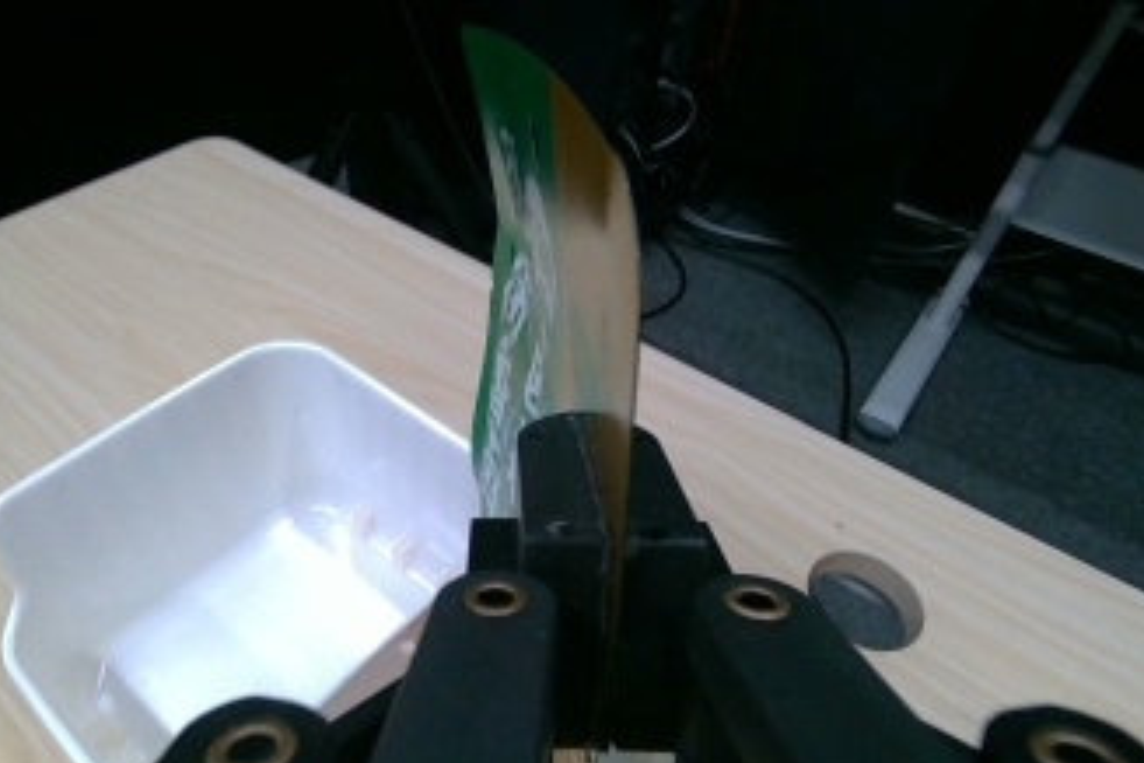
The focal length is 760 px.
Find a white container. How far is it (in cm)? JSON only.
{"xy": [232, 544], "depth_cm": 32.3}
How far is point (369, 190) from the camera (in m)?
1.454
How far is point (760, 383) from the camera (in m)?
1.360
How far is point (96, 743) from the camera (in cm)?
25.2
